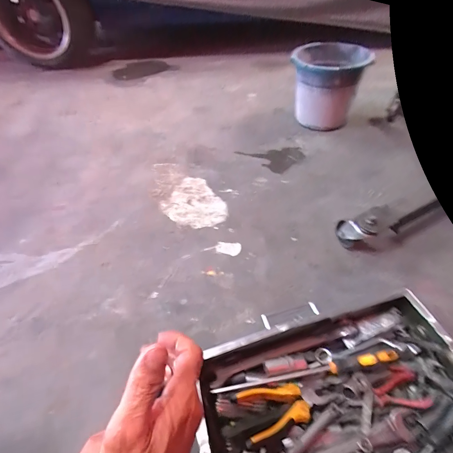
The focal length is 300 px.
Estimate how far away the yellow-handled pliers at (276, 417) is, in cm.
43.2
